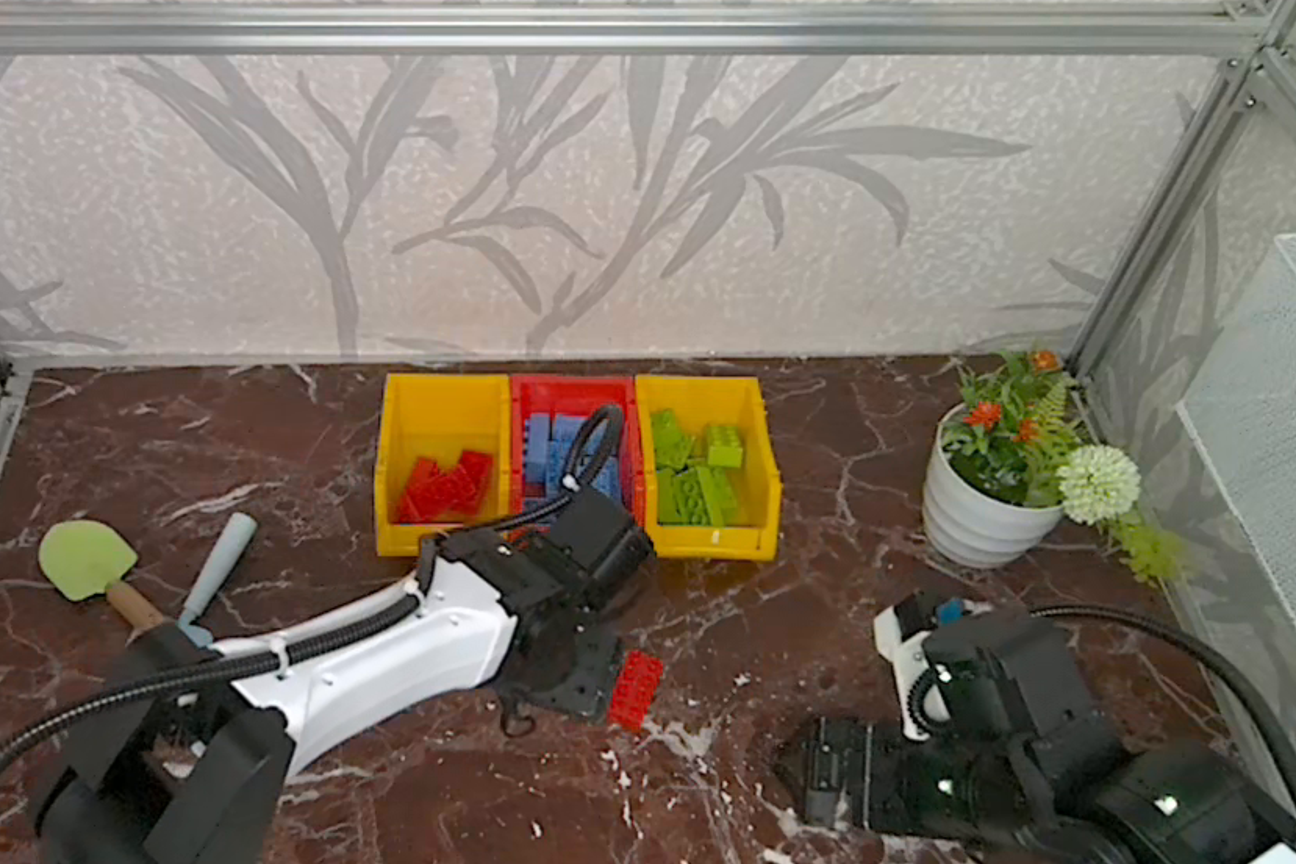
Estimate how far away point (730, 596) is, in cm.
104.7
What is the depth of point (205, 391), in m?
1.214
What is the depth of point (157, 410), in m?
1.198
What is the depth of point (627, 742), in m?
0.956
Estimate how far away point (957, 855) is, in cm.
89.7
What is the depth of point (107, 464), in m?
1.153
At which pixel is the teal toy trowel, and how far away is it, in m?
(235, 536), 1.063 m
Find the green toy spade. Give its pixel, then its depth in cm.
(82, 561), 107.1 cm
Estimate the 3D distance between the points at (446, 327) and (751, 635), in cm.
46.5
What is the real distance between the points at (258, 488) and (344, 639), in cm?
59.7
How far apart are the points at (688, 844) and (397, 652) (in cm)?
42.3
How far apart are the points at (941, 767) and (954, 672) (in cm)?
8.3
